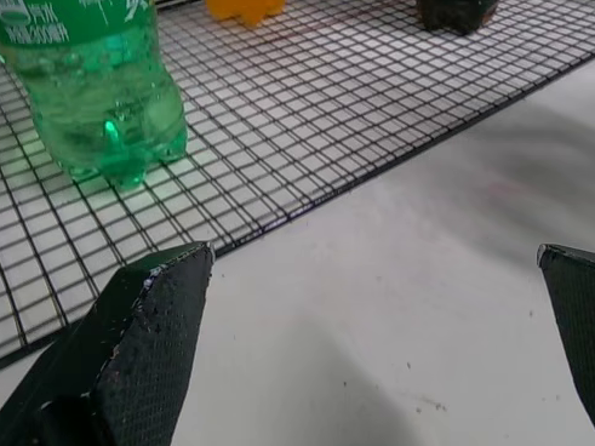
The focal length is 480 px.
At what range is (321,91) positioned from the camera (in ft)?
0.91

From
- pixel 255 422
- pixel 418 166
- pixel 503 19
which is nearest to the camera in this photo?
pixel 255 422

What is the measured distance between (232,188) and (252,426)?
0.366 feet

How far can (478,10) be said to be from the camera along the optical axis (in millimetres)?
308

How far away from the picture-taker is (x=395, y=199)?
8.02 inches

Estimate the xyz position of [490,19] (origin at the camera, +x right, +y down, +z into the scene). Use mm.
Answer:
(141, -150, 340)

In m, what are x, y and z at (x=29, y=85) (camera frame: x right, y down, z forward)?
(-0.103, -0.053, 0.190)

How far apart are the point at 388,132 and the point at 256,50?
0.421ft

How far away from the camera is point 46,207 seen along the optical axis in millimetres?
216

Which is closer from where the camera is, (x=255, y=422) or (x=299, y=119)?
(x=255, y=422)

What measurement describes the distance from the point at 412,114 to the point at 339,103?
4.1 centimetres

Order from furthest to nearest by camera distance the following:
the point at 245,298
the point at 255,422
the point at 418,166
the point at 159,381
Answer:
the point at 418,166, the point at 245,298, the point at 255,422, the point at 159,381

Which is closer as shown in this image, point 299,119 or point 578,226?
point 578,226

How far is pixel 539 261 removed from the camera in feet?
0.33

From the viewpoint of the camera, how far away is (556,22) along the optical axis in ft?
1.09

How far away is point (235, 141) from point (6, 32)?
10.5 cm

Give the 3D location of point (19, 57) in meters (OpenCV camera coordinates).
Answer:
(-0.100, -0.060, 0.178)

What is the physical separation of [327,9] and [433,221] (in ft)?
0.80

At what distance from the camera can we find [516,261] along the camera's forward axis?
173 mm

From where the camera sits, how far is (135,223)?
0.20 metres

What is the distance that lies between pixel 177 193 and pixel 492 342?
144 millimetres

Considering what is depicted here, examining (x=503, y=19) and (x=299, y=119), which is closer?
(x=299, y=119)

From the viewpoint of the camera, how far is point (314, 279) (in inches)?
6.87
